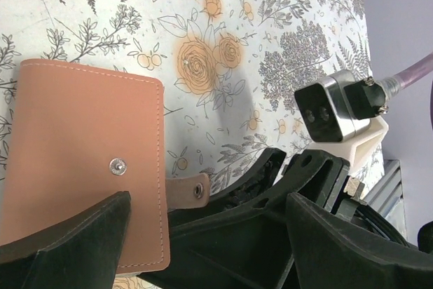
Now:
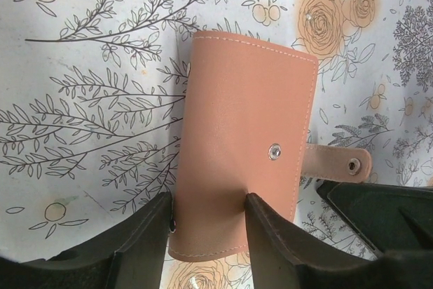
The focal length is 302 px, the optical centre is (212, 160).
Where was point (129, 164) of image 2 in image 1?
hidden
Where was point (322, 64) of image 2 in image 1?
[203, 97]
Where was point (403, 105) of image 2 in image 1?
[277, 125]
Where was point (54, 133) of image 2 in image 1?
out of view
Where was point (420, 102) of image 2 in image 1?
[290, 123]
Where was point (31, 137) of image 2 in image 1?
out of view
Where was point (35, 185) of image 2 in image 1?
out of view
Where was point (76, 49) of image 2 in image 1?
out of view
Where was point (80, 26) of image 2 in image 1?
out of view
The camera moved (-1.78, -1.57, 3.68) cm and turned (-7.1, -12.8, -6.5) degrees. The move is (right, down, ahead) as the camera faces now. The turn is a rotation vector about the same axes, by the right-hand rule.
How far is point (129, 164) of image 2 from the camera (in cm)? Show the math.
Same point in image 1: hidden, so can't triangulate
Depth by eye ≈ 14.1 cm
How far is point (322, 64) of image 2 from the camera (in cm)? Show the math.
Same point in image 1: (203, 97)
Lens distortion: small
Without the rotation = (203, 97) rotated by (7.1, 12.8, 6.5) degrees = (282, 58)
Shift in x = 282 - 322 = -40 px
Pixels from centre = 282 - 212 = 70 px
Depth = (focal length * move right - pixels from centre * move ahead) / shift = (302 * (-1.78) - 70 * 3.68) / (-40) = (-537.56 - 257.6) / (-40) = -795.16 / (-40) = 19.9 cm
